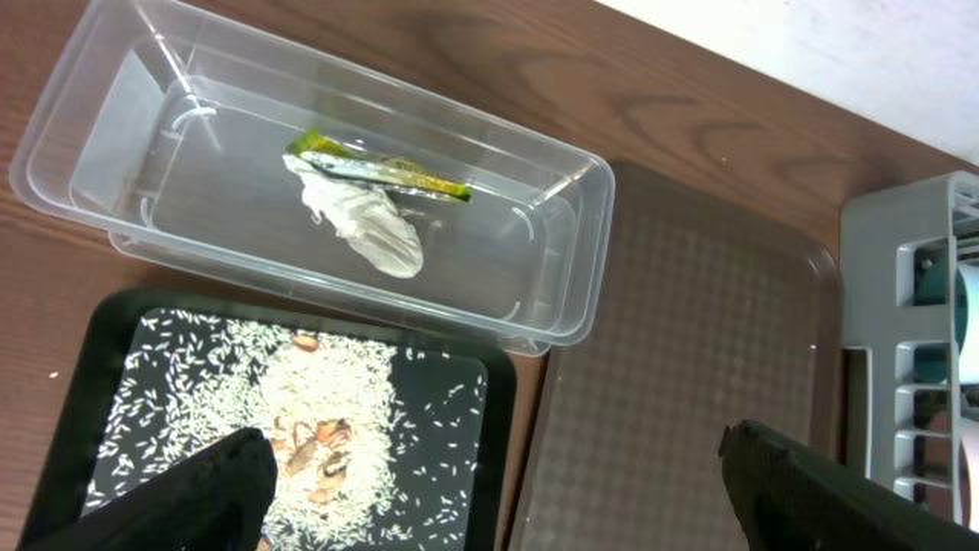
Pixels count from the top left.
Relative to the end effector, the brown tray at (x=709, y=352) falls on the right.
The separation between the fingertips and the black tray at (x=66, y=475) measures 338 mm.
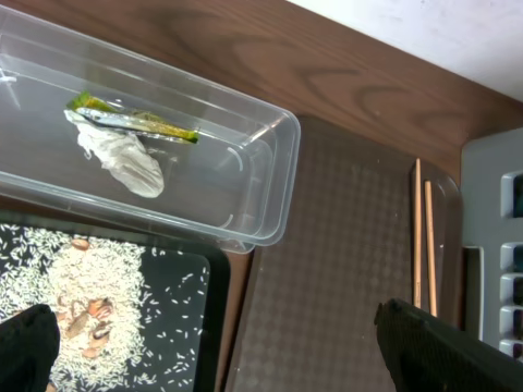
Relative to the end effector, the brown tray at (x=336, y=268) falls on the right.
